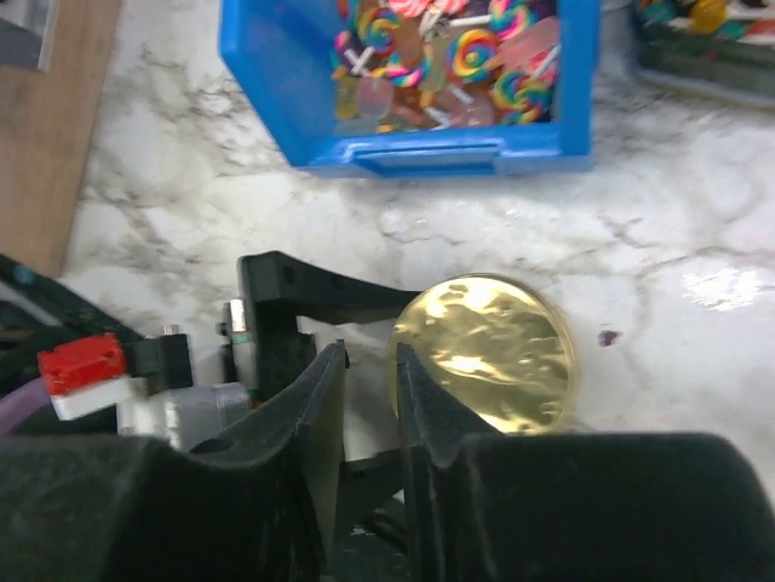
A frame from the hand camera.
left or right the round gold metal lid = Right
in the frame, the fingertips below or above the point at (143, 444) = Above
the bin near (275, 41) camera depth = 220 millimeters
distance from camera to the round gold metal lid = 199 millimeters
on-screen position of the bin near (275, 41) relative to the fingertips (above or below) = Above
